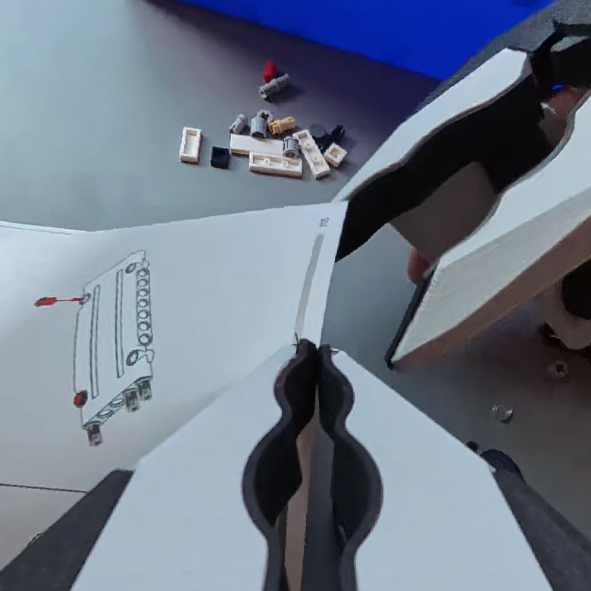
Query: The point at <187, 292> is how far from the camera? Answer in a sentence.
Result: The depth is 182 millimetres.
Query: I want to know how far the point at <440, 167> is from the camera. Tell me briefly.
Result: Somewhere near 206 millimetres.
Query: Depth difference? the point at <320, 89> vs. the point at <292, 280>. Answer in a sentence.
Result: The point at <320, 89> sits 153 millimetres further back.
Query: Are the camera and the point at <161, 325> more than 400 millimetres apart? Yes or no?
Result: No
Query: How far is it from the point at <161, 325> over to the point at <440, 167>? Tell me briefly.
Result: Estimated: 102 millimetres.
